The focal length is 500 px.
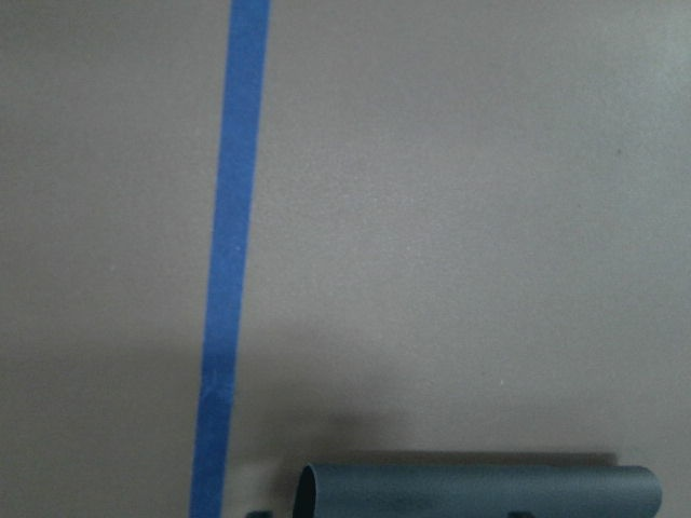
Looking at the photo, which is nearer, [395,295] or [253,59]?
[253,59]

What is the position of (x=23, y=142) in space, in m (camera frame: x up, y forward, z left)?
(0.028, 0.121, 0.079)

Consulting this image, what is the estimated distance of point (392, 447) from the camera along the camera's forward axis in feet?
0.61

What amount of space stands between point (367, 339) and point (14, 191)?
0.11 m

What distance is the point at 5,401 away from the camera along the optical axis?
0.13 metres

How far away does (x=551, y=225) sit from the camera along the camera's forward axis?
7.60 inches

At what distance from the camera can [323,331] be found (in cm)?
16.5

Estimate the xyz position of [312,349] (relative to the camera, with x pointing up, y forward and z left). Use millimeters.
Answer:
(-30, 165, 11)

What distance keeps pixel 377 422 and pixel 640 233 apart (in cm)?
13.9

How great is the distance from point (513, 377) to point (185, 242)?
0.462 ft

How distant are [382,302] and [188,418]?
0.07 m

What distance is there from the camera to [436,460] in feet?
0.65

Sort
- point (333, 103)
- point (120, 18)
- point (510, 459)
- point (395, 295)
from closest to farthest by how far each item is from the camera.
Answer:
point (120, 18) < point (333, 103) < point (395, 295) < point (510, 459)

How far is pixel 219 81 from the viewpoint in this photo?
5.33 inches

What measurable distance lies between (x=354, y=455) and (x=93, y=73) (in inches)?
5.77

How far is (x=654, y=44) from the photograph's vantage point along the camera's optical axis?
0.19 metres

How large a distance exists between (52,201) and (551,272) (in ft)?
0.57

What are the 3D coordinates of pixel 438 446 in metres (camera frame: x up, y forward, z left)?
(-0.075, 0.197, -0.037)

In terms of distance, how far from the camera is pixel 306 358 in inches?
6.50

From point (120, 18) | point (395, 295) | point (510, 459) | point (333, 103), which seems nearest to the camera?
point (120, 18)

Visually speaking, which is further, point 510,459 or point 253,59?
point 510,459

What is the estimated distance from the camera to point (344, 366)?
0.563 ft

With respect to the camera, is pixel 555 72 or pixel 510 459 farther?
pixel 510 459
